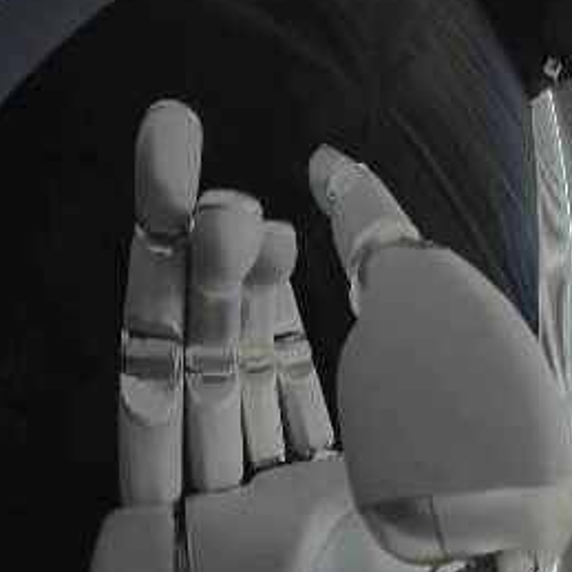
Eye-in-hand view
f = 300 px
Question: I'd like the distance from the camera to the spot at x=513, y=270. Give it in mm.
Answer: 986 mm

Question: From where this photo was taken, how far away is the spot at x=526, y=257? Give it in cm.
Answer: 108 cm

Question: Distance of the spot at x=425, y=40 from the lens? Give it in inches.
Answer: 40 in

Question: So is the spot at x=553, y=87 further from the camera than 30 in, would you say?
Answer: yes

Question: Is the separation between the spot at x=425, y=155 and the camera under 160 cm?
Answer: yes

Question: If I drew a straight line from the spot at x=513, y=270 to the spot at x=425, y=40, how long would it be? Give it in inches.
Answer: 35 in

